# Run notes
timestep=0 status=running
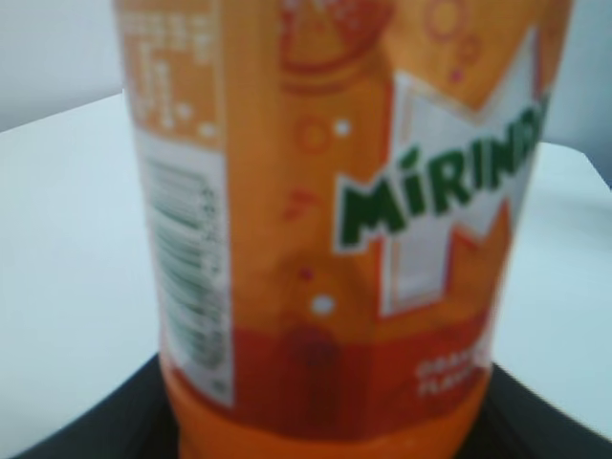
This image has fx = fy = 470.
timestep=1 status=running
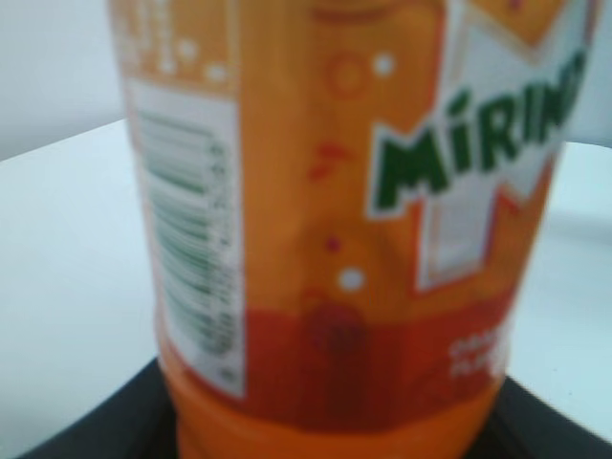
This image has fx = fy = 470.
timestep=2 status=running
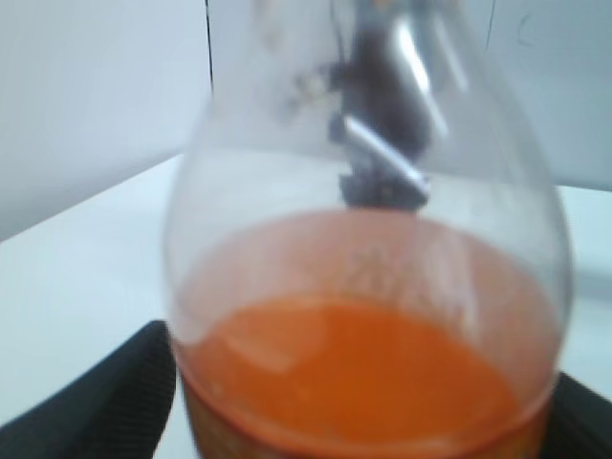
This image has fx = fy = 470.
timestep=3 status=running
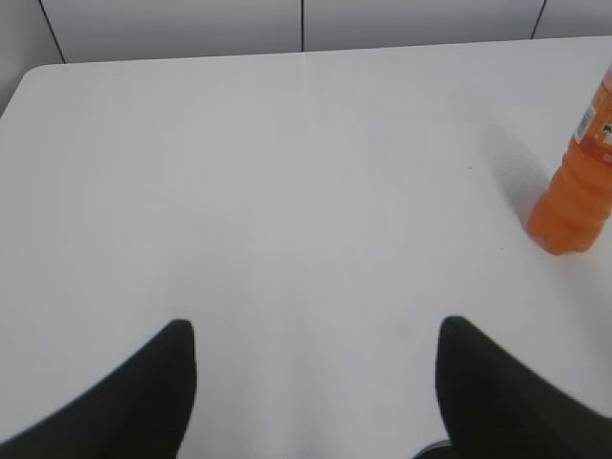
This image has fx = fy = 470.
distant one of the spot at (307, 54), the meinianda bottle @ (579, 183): the spot at (307, 54)
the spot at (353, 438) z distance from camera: 31 cm
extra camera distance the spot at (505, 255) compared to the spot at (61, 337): 6 cm
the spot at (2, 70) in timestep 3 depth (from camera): 56 cm
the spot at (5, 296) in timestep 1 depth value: 25 cm
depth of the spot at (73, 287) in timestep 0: 26 cm
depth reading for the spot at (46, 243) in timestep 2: 40 cm
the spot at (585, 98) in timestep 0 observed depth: 50 cm
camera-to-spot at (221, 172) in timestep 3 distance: 48 cm
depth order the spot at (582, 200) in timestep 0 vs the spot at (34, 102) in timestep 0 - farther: the spot at (34, 102) in timestep 0
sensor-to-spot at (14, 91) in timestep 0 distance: 47 cm
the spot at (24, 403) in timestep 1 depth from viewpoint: 19 cm
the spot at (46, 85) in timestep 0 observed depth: 50 cm
